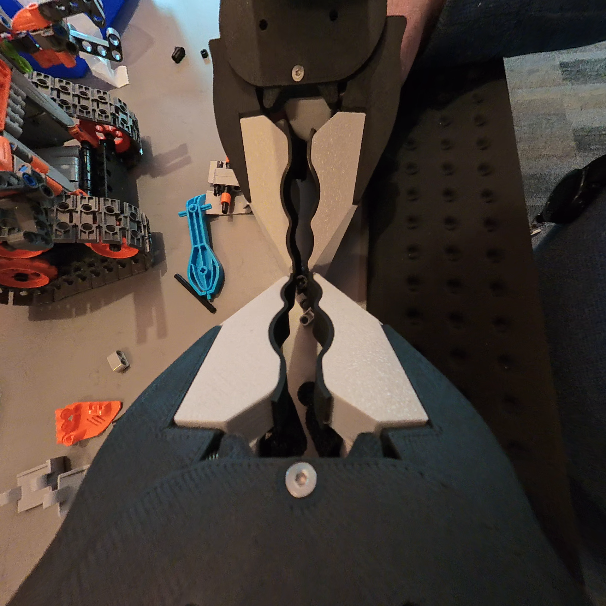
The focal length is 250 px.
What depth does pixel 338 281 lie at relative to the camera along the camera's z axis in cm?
18.7

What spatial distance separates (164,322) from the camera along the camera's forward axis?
198mm

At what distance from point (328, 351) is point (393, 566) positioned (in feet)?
0.168

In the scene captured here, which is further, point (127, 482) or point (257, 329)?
point (257, 329)

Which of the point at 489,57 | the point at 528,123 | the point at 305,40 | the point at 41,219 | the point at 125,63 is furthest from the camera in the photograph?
the point at 528,123

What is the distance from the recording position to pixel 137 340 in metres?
0.197

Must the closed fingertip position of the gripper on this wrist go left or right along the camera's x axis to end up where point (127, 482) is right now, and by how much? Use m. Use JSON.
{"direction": "left", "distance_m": 0.036}

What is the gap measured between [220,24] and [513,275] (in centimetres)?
19.8

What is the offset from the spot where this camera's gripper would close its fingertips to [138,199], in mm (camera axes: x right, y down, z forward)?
(-153, -81, 85)

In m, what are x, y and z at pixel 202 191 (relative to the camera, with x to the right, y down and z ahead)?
(-0.090, -0.101, 0.228)

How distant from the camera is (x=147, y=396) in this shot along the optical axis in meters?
0.069

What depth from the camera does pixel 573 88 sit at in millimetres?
1420

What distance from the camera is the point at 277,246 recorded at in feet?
0.500

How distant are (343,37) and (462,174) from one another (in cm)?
11.6

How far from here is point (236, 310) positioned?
0.632 ft

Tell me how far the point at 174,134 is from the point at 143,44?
15.8 centimetres

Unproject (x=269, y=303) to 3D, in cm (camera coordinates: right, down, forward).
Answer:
(-1.4, 0.0, 10.7)

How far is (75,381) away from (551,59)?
256.2 cm

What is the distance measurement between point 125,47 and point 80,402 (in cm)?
39.8

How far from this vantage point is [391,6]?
136mm

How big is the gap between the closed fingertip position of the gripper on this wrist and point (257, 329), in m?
0.066

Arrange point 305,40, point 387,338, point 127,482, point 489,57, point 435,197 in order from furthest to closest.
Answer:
point 489,57 > point 435,197 > point 305,40 > point 387,338 > point 127,482

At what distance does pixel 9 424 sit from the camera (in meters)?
0.193

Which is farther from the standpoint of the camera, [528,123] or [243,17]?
[528,123]

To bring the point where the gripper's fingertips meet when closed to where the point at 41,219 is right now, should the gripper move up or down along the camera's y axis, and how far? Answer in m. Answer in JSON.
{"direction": "up", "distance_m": 0.029}

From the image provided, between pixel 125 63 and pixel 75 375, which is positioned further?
pixel 125 63

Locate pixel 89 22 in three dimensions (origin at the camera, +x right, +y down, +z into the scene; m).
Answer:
(-0.219, -0.288, 0.261)
